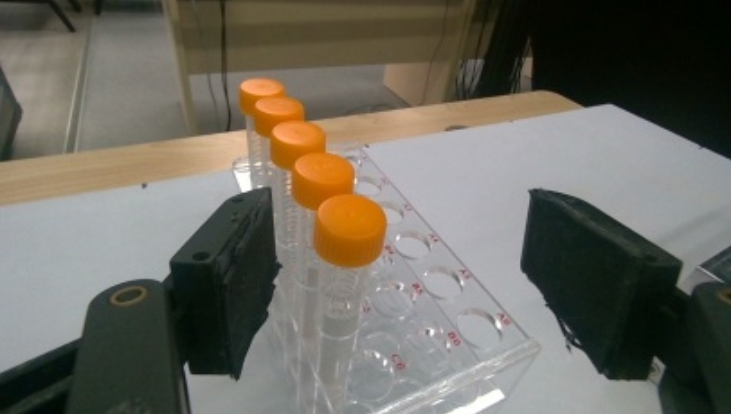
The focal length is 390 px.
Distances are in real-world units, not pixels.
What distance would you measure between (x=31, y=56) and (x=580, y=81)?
2.770 metres

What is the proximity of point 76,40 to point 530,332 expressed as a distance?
3163mm

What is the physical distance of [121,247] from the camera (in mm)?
251

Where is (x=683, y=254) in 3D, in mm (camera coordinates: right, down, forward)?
(251, 38, 311)

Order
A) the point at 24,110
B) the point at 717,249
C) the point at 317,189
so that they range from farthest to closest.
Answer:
the point at 24,110 → the point at 717,249 → the point at 317,189

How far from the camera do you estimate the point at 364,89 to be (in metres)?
2.291

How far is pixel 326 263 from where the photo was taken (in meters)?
0.113

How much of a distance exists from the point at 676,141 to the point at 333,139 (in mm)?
420

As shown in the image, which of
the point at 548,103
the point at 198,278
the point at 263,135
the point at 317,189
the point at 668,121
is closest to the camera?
the point at 198,278

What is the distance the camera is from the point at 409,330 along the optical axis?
146 millimetres

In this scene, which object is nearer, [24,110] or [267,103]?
[267,103]

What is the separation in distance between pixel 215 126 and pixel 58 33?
1.852 m

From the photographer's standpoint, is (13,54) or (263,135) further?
(13,54)

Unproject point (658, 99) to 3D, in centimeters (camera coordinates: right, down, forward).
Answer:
(76.7, -28.1, 103.0)

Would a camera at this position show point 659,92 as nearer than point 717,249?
No

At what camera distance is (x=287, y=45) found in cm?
143.3

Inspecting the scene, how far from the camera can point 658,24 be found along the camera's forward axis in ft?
3.268

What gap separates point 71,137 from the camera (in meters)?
1.571

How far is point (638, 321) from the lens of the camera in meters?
0.076

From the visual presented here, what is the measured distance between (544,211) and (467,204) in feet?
0.763

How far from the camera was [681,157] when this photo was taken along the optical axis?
17.67 inches

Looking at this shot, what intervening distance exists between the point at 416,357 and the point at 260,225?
0.082 m

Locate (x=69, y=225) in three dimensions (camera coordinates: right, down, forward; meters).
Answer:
(-0.202, 0.013, 0.261)
